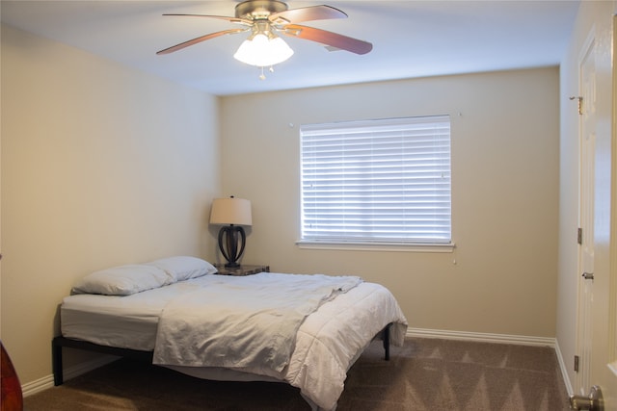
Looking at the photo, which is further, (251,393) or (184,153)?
(184,153)

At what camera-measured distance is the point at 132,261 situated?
4.04 meters

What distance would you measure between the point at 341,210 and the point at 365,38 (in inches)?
77.2

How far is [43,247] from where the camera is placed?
329cm

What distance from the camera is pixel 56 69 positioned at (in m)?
3.41

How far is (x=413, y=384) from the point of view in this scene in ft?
10.9

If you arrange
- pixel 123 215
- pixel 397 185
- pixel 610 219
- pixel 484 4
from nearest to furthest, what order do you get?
pixel 610 219, pixel 484 4, pixel 123 215, pixel 397 185

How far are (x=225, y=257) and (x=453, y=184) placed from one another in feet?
8.10

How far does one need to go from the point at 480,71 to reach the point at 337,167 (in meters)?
1.63

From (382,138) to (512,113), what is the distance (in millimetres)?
1204

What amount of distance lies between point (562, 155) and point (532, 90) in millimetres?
712

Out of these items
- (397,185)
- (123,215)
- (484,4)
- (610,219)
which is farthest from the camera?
(397,185)

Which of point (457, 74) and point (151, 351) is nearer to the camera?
point (151, 351)

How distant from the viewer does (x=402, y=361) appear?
3.81 m

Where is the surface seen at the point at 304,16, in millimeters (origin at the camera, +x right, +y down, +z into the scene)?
(-22, -974, 2449)

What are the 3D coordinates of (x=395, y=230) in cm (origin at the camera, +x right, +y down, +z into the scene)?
(86, 25, 471)

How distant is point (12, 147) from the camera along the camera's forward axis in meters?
3.08

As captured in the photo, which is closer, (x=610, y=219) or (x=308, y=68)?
(x=610, y=219)

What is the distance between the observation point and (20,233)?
3.13 meters

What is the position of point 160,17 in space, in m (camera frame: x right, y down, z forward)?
(-0.93, -1.18, 2.99)

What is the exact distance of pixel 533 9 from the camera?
2.92 metres

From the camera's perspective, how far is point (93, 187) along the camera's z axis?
12.1ft

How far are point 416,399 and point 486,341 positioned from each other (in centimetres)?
156
